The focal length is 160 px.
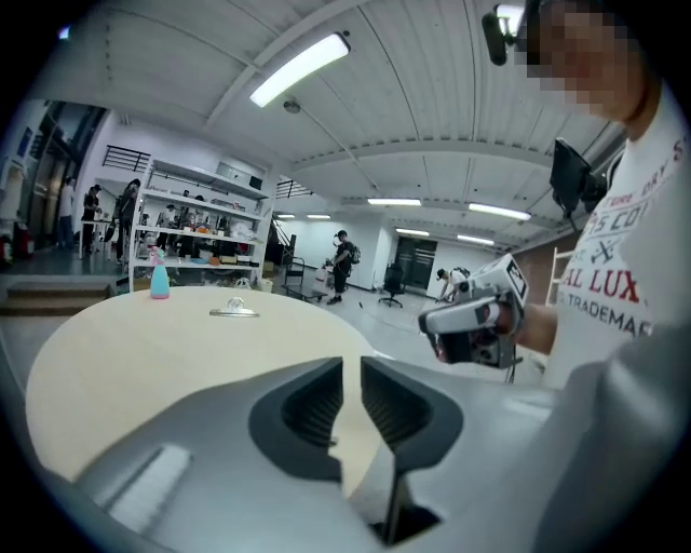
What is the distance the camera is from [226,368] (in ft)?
0.907

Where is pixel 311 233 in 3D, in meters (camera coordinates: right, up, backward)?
(-1.371, 1.601, -5.770)

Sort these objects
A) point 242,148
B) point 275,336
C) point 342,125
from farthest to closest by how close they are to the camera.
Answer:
point 242,148 > point 342,125 > point 275,336

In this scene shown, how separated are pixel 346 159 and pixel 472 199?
9.237 feet

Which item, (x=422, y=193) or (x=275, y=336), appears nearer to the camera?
(x=275, y=336)

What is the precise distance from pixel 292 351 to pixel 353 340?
0.707 ft

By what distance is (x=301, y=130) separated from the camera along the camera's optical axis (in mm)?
1943

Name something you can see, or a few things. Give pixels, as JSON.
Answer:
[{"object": "blue spray bottle", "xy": [160, 280]}]

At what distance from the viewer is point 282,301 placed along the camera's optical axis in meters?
0.772

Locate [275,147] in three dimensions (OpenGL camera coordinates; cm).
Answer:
(-136.5, 243.6, -241.4)

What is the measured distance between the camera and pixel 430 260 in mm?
5003

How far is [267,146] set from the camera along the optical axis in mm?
2382

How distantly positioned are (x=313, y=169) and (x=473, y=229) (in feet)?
15.963

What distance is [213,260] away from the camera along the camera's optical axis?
6.462ft

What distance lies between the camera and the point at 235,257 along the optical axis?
2.213m

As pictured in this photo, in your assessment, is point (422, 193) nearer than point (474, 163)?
No

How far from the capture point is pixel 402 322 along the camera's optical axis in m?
3.101

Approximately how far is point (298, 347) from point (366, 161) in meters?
3.223
